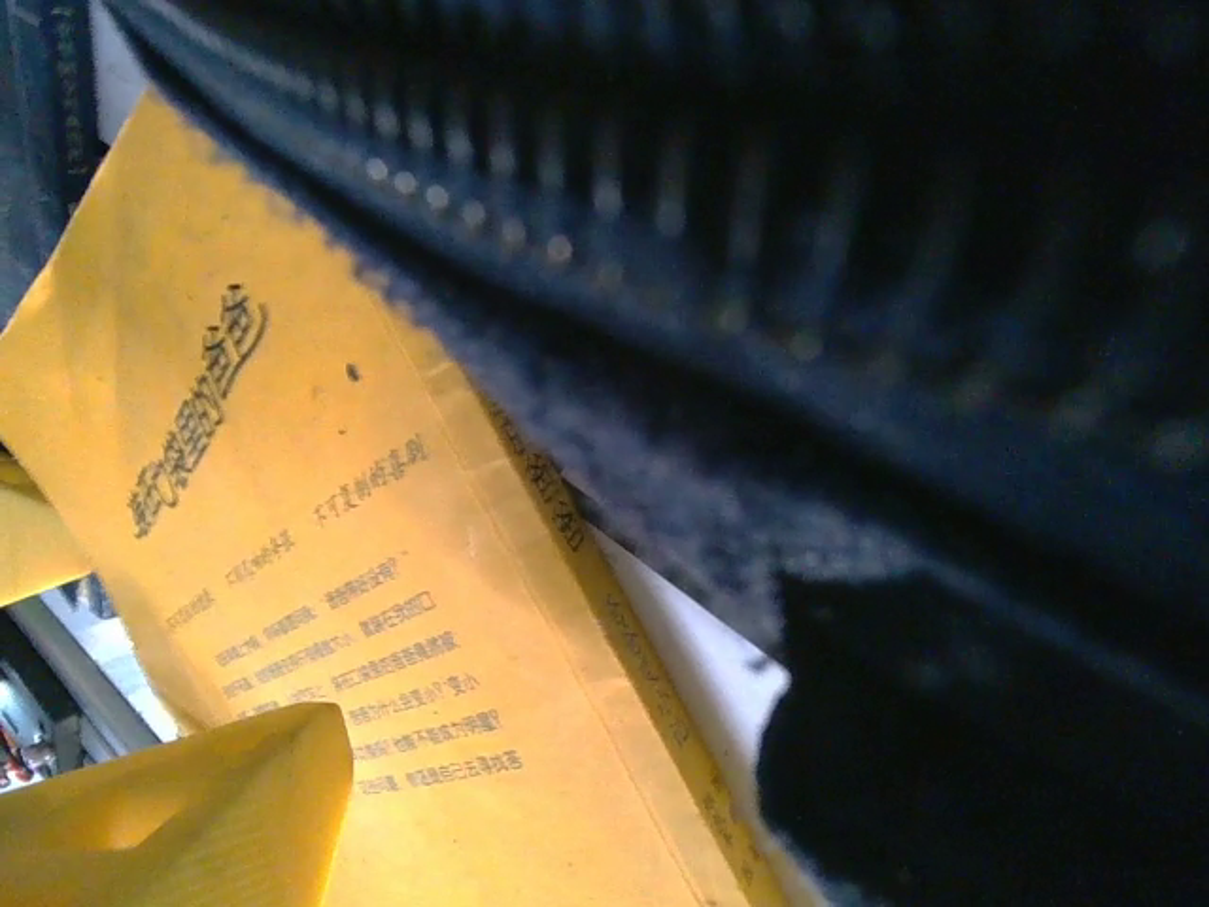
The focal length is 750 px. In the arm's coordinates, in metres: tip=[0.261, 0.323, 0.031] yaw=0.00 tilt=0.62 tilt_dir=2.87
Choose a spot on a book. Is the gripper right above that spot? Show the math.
Book: pixel (342, 626)
Where the gripper would land: (694, 664)
Error right in the picture ≈ -0.065 m
Error up in the picture ≈ -0.008 m (measured in the arm's xy plane; from this camera angle, the point appears above the landing spot)
Picture right, in the arm's axes = (cos(yaw), sin(yaw)) = (cos(0.00), sin(0.00)) = (1.000, 0.000)
Picture up, in the arm's axes = (-sin(yaw), cos(yaw)) = (0.000, 1.000)
Move = error right · picture right + error up · picture up = -0.065 · (1.000, 0.000) + (-0.008) · (0.000, 1.000) = (-0.065, -0.008) m
New position = tip + move = (0.261, 0.323) + (-0.065, -0.008) = (0.196, 0.315) m
Distance to move = √((-0.065)² + (-0.008)²) = 0.065 m
Lined up (within 0.02 m)? 0.065 ≥ 0.02, so no
